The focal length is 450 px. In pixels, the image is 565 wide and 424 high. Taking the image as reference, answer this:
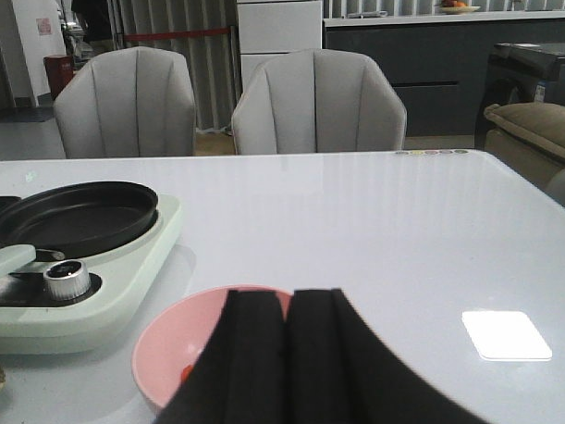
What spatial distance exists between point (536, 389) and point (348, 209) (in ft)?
1.176

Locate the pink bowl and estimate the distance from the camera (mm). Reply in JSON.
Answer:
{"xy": [168, 345], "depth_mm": 336}

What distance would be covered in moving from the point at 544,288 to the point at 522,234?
12.3 centimetres

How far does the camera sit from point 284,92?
1302mm

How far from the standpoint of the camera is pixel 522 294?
1.492 feet

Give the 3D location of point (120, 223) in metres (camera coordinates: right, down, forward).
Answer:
(-0.180, 0.013, 0.505)

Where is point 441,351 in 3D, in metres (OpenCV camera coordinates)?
(0.133, 0.116, 0.384)

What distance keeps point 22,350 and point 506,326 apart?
1.373 ft

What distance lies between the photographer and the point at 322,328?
0.098 meters

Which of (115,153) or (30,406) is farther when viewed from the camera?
(115,153)

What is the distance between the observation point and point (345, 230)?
59.9cm

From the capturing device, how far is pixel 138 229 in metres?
0.457

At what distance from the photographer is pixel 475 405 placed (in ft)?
1.088

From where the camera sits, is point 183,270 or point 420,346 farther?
point 183,270

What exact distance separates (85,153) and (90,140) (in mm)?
47

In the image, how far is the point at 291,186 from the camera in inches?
29.71

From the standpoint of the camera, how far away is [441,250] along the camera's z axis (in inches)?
21.30

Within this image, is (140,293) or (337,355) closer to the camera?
(337,355)
